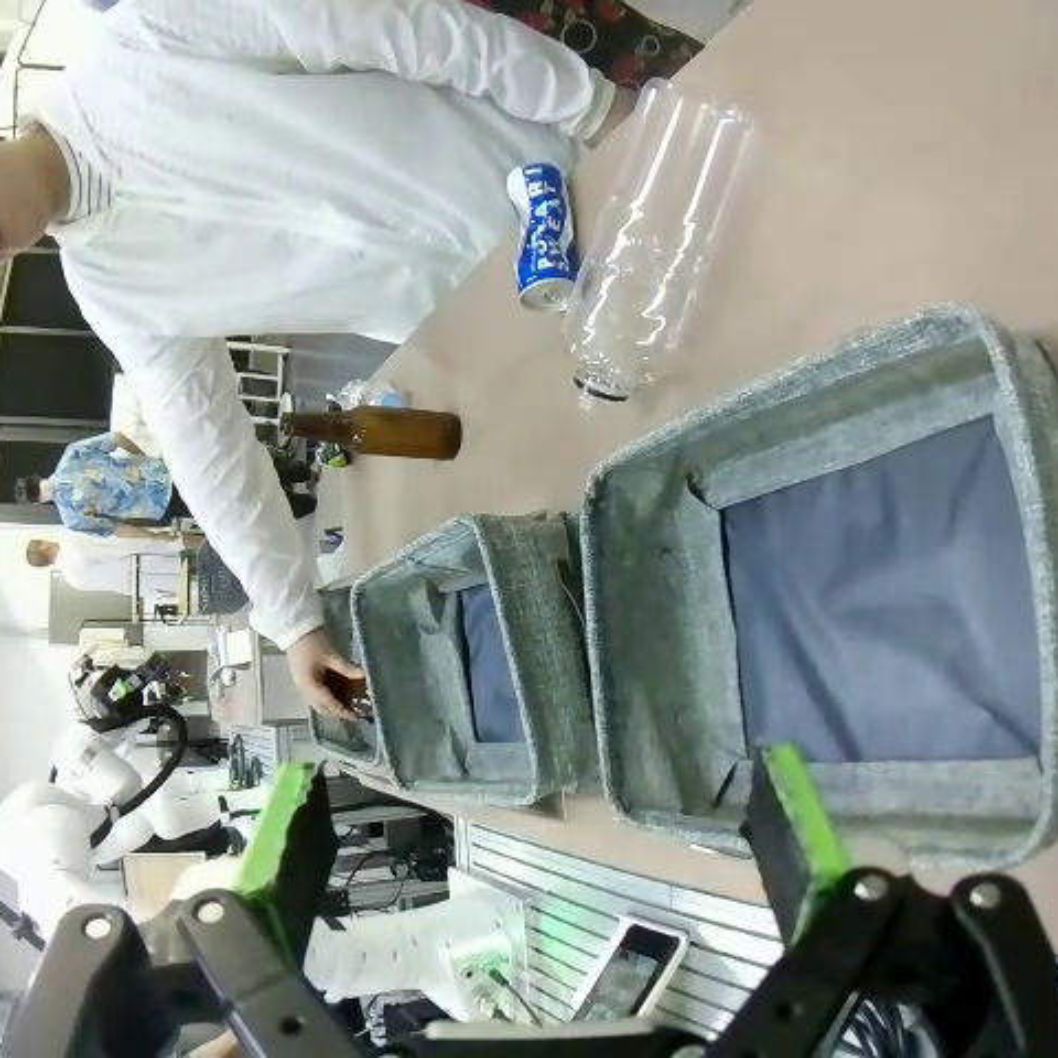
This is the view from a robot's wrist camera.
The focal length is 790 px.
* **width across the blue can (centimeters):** 4.5
